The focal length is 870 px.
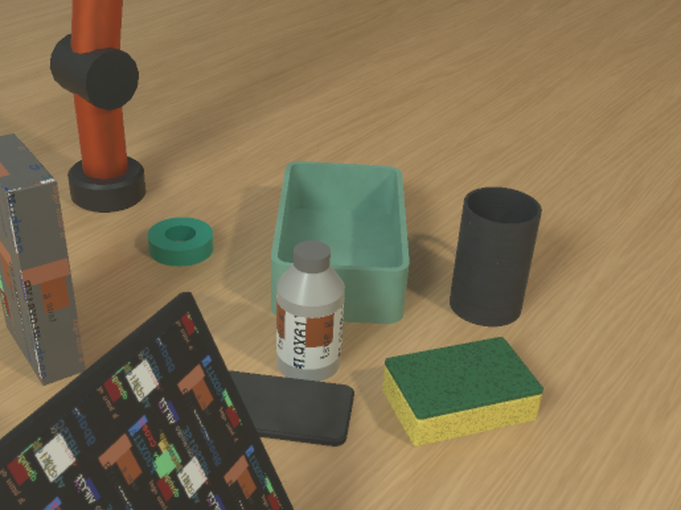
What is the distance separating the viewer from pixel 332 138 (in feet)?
3.80

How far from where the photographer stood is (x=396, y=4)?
167.2cm

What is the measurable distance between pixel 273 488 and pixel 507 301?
1.166 feet

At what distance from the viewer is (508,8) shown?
66.38 inches

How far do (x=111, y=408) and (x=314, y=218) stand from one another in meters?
0.55

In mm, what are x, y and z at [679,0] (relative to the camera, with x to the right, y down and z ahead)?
(695, -522, 1791)

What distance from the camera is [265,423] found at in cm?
69.0

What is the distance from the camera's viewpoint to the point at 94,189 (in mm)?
948

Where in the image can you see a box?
(29, 255)

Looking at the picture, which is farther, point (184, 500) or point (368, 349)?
point (368, 349)

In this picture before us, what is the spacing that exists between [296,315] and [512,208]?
25.0 centimetres

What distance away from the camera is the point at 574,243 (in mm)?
961

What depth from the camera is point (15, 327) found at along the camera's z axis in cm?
75.3

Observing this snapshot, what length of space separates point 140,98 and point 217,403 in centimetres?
82.5

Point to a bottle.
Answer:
(310,315)

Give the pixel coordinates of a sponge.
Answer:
(460, 390)

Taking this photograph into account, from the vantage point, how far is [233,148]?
1118 mm

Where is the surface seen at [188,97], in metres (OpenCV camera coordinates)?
(-0.218, -0.226, 1.251)
